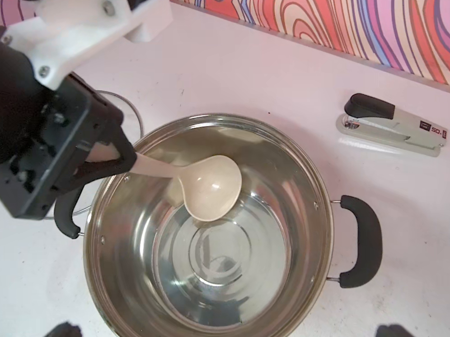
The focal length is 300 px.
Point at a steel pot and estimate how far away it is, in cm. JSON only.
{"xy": [202, 291], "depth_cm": 39.9}
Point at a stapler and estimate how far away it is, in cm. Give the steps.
Pixel: (373, 120)
Edge pixels: (387, 145), (398, 108)
Apparent size = sqrt((398 - 387)^2 + (145 - 108)^2) = 39 px
Physical size ≈ 5.6 cm
Distance from the camera = focal length * physical size / apparent size = 300 * 5.6 / 39 = 43.1 cm
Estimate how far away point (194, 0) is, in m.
0.723
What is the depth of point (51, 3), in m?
0.153
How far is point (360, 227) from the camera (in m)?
0.300
